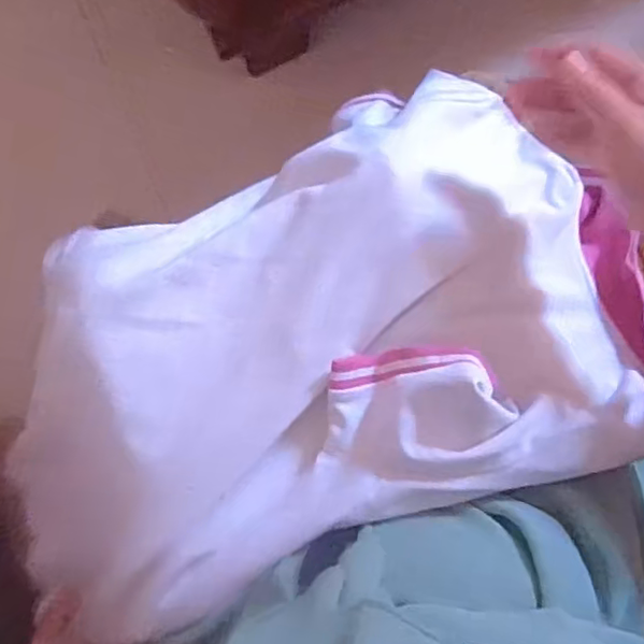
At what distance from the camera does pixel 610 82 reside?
32.2cm

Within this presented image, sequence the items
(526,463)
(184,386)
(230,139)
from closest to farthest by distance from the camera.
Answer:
(526,463)
(184,386)
(230,139)

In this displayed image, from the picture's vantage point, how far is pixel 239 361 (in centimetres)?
44.5

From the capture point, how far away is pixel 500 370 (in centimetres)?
39.9

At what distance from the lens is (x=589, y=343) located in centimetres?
42.6

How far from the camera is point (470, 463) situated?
37.2 centimetres

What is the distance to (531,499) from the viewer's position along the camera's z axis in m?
0.390

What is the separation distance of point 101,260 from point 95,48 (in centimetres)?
82.8

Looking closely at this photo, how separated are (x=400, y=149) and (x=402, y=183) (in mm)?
30

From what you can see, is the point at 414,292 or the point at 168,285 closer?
the point at 414,292

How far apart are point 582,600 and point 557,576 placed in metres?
0.017

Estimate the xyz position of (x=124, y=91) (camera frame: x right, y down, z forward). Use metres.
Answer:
(-0.358, -0.420, 1.201)

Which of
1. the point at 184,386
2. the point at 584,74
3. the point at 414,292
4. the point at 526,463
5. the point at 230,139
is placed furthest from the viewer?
the point at 230,139

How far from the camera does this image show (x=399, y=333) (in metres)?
0.413

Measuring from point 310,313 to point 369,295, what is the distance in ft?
0.140

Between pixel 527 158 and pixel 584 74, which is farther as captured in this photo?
pixel 527 158

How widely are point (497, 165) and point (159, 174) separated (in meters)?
0.941

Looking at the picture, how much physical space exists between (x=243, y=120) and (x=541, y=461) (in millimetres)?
1047

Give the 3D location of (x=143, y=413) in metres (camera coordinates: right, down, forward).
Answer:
(-0.119, 0.061, 0.455)

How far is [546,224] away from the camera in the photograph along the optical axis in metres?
0.450

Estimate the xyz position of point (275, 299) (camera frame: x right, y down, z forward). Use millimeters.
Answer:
(-31, -16, 443)

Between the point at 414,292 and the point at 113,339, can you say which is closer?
the point at 414,292

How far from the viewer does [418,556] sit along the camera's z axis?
366 mm
